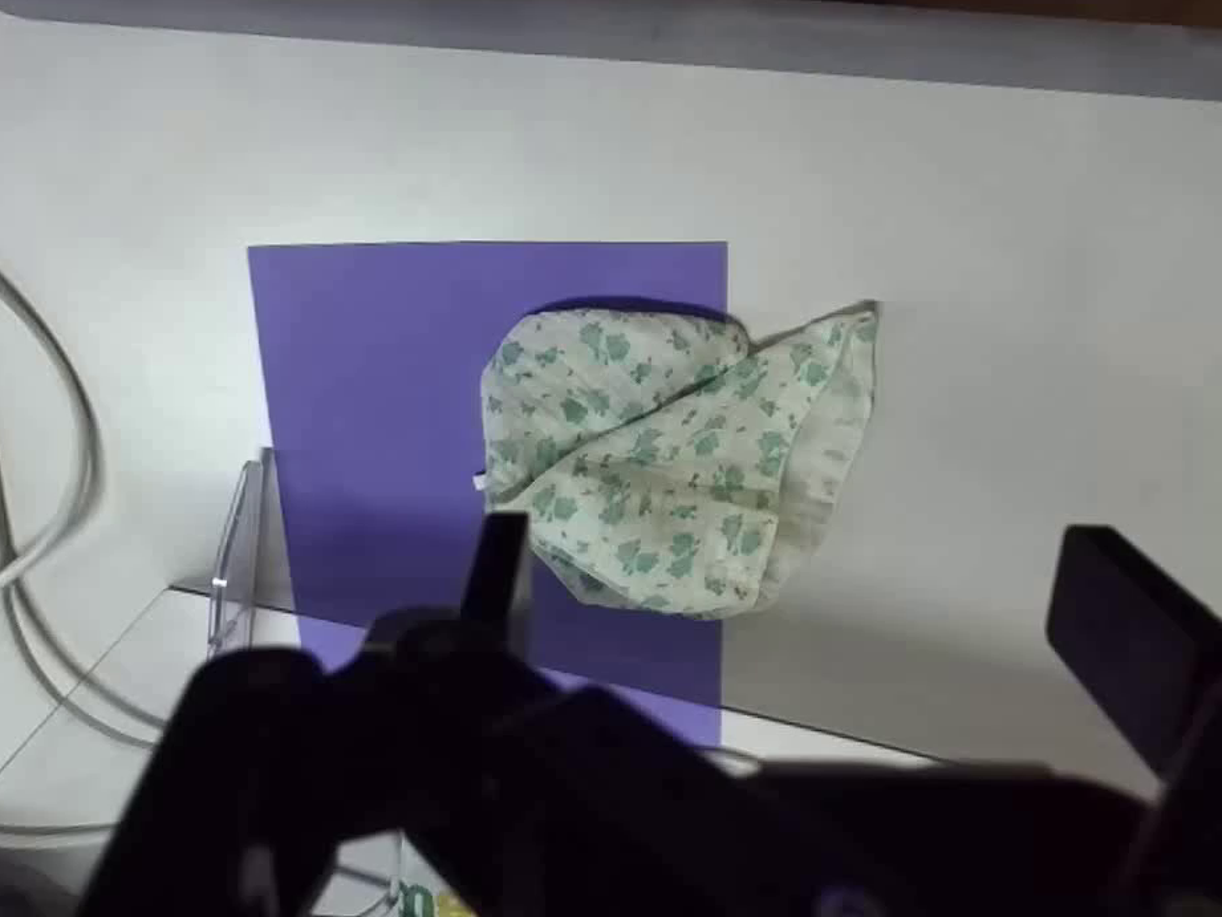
For the green-patterned towel, the width is 20.5 centimetres.
